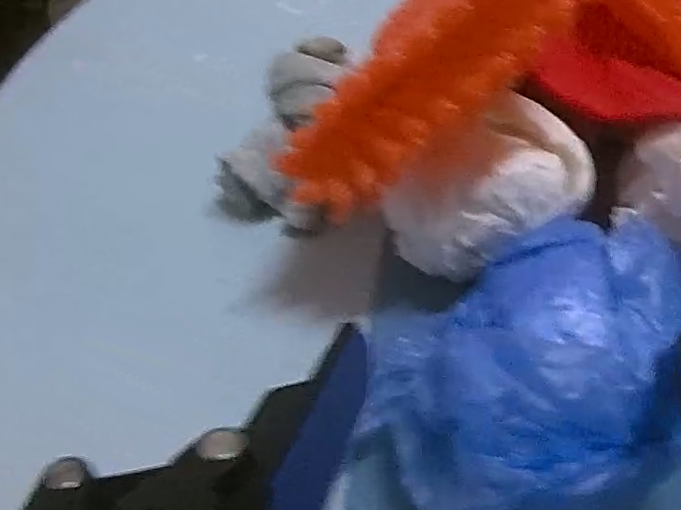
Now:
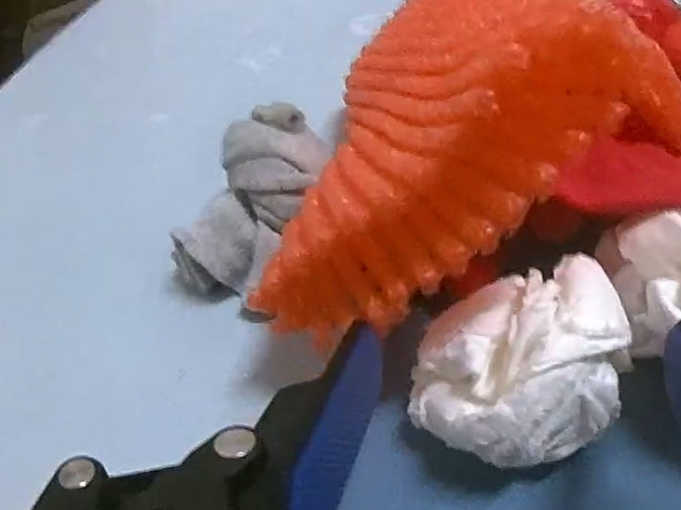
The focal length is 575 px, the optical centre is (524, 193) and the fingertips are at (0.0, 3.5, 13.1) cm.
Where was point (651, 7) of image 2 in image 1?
out of view
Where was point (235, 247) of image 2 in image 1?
[280, 168]
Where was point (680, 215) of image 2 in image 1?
out of view
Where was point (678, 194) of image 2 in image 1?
out of view
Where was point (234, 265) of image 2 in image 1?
[278, 186]
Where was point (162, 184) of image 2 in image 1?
[207, 118]
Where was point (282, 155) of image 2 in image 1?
[328, 83]
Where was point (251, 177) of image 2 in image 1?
[297, 102]
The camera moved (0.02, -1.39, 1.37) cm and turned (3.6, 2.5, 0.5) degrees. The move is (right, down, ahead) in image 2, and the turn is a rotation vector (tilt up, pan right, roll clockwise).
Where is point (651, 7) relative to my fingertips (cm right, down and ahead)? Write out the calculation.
Same point in image 1: out of view, so can't triangulate
Depth ≈ 26.2 cm
Right of the camera ≈ 6.1 cm
Down from the camera ≈ -9.0 cm
From the fingertips = (right, down, depth) − fingertips = (6.1, -9.0, 26.2) − (0.0, 3.5, 13.1) = (6.1, -12.5, 13.1) cm
Would closing now pinch that exact spot? no
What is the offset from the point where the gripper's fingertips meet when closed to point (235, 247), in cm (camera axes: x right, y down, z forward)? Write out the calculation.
Same point in image 1: (280, 168)
Lens distortion: too large to triangulate
Depth ≈ 15.7 cm
Right of the camera ≈ -8.7 cm
Down from the camera ≈ 1.6 cm
From the fingertips = (right, down, depth) − fingertips = (-8.7, 1.6, 15.7) − (0.0, 3.5, 13.1) = (-8.7, -1.9, 2.6) cm
Would closing now pinch that exact spot? no
